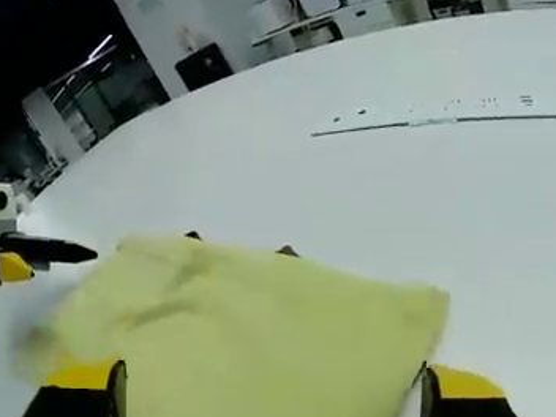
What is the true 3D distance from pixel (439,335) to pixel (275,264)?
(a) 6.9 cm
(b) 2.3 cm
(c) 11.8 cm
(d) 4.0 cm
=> (c)
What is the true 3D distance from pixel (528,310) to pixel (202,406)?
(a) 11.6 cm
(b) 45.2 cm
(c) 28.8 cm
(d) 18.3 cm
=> (d)
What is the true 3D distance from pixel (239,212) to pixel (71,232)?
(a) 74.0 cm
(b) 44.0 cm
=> (b)
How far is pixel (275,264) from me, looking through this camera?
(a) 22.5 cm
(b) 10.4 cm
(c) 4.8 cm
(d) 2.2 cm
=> (a)
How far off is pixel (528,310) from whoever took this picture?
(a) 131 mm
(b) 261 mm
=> (a)
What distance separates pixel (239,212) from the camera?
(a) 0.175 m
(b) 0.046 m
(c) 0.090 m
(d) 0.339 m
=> (d)
